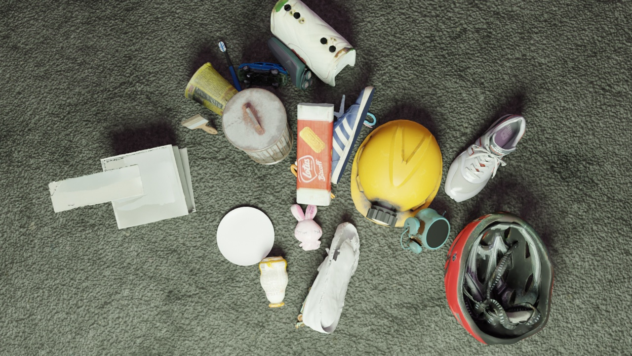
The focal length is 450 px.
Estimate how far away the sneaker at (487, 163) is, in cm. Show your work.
Edge pixels: (447, 195), (524, 118)
Physical size across the line of sight ≈ 23.8 cm
Size in pixels = sqrt((524 - 447)^2 + (195 - 118)^2) = 109 px
Distance = focal length * physical size / size in pixels = 450 * 23.8 / 109 = 98.3 cm
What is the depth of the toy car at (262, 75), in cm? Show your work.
Edge pixels: (237, 74), (288, 75)
Physical size across the line of sight ≈ 12.2 cm
Size in pixels = sqrt((288 - 237)^2 + (75 - 74)^2) = 51 px
Distance = focal length * physical size / size in pixels = 450 * 12.2 / 51 = 107.6 cm
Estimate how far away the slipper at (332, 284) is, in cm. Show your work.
Edge pixels: (353, 225), (313, 329)
Physical size across the line of sight ≈ 24.2 cm
Size in pixels = sqrt((353 - 313)^2 + (329 - 225)^2) = 111 px
Distance = focal length * physical size / size in pixels = 450 * 24.2 / 111 = 98.1 cm
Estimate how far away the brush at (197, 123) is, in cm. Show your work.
Edge pixels: (181, 123), (217, 131)
Physical size across the line of sight ≈ 8.4 cm
Size in pixels = sqrt((217 - 181)^2 + (131 - 123)^2) = 37 px
Distance = focal length * physical size / size in pixels = 450 * 8.4 / 37 = 102.2 cm
